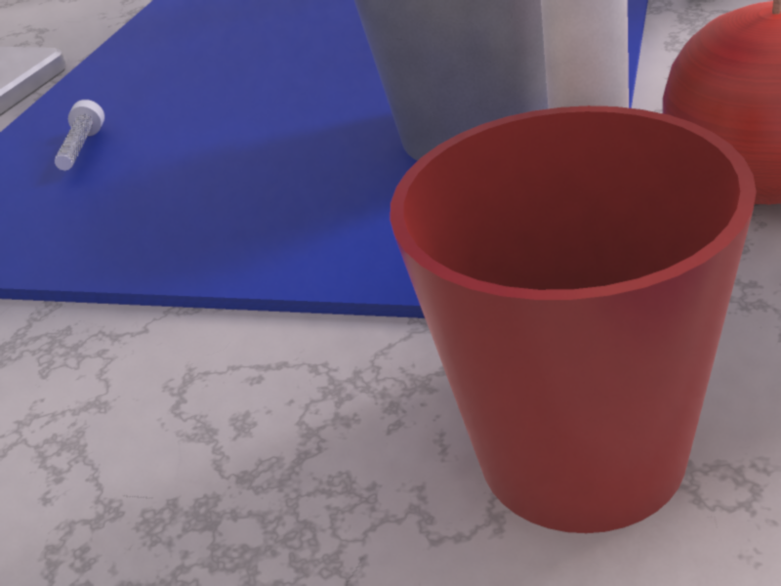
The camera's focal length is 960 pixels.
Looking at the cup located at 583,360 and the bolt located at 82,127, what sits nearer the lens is the cup.
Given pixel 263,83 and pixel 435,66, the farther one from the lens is pixel 263,83.
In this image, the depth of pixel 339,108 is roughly 17 inches.
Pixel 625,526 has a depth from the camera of 9 inches.
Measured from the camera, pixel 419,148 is 15 inches away.
